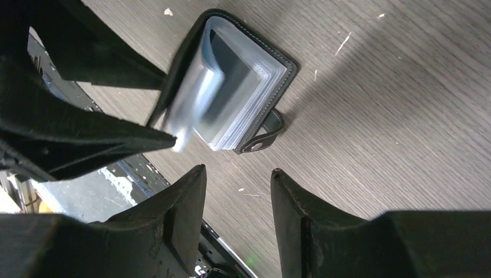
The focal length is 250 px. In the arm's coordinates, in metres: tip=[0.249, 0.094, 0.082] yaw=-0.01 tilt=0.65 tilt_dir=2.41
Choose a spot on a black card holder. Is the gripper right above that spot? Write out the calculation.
Black card holder: at (268, 120)
Where the gripper would land: (282, 130)
Error right in the image ≈ -0.014 m
Error up in the image ≈ 0.006 m
Image right, in the arm's axes = (cos(yaw), sin(yaw)) = (cos(-0.01), sin(-0.01)) = (1.000, -0.010)
Image up, in the arm's axes = (-sin(yaw), cos(yaw)) = (0.010, 1.000)
Move = error right × image right + error up × image up = -0.014 × (1.000, -0.010) + 0.006 × (0.010, 1.000) = (-0.014, 0.006) m
Target = tip + move = (0.249, 0.094) + (-0.014, 0.006) = (0.235, 0.100) m
Distance to move = √((-0.014)² + 0.006²) = 0.015 m
Lined up (within 0.02 m)? 0.015 < 0.02, so yes
